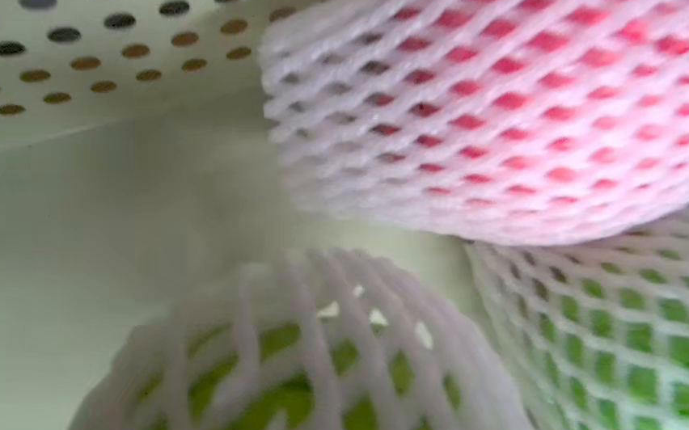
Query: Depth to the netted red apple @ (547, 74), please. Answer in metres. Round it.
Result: Roughly 0.12 m.
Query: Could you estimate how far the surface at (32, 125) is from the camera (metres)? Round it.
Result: Approximately 0.16 m.
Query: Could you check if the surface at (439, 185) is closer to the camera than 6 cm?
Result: no
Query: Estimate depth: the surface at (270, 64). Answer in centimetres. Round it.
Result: I'd say 13 cm.
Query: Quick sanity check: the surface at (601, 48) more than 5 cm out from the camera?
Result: yes
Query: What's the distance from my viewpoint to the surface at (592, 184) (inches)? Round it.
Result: Around 5 in.
